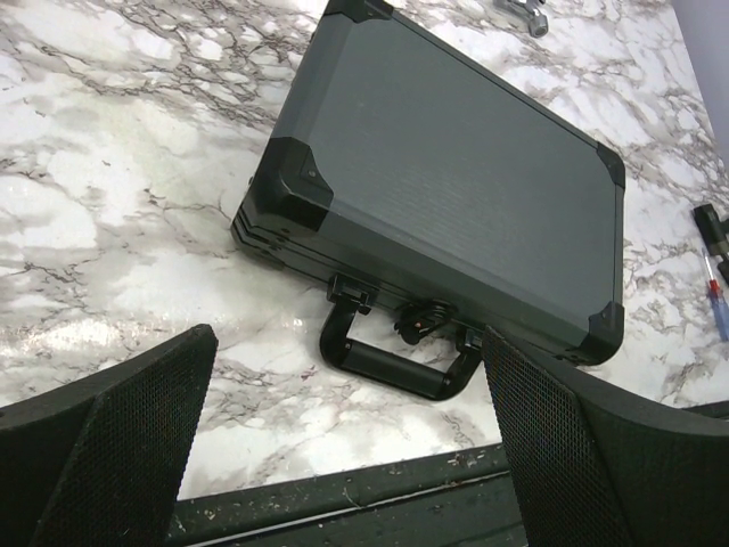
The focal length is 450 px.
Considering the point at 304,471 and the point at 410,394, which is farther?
the point at 410,394

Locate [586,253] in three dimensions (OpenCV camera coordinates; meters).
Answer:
(0.181, -0.021, 0.370)

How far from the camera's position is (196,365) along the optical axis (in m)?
0.14

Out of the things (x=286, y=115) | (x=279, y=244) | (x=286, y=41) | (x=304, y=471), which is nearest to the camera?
(x=286, y=115)

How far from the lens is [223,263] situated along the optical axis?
0.34m

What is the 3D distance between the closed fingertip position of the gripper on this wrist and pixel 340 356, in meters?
0.20

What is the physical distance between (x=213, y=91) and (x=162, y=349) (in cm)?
32.3

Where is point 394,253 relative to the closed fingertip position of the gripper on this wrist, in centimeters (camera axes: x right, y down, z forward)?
(2.4, -3.5, 14.4)

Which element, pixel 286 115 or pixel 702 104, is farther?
pixel 702 104

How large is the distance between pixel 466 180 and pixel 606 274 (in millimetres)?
151

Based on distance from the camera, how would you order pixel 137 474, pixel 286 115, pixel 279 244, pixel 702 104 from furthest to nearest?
pixel 702 104
pixel 279 244
pixel 286 115
pixel 137 474

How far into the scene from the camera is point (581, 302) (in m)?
0.35

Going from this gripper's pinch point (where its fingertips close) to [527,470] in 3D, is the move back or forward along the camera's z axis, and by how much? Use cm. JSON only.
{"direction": "back", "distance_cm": 3.8}

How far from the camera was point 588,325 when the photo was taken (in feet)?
1.14

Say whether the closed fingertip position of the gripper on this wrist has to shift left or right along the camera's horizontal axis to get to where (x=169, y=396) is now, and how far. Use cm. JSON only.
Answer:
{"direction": "left", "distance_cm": 4.5}

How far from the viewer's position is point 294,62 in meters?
0.42

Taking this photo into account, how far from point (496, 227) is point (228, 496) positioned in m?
0.27

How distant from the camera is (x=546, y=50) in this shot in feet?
1.98

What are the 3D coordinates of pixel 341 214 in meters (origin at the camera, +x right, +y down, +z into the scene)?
(-0.017, -0.040, 0.278)

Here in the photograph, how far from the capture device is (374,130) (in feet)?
1.01

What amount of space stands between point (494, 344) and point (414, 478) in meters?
0.27

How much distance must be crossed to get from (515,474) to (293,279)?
270 millimetres

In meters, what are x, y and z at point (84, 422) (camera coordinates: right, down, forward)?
(-0.052, 0.026, 0.082)

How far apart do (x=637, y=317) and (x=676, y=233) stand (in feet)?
0.57

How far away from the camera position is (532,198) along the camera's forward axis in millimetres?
359

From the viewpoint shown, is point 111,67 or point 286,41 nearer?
point 111,67

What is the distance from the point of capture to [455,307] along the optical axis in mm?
335
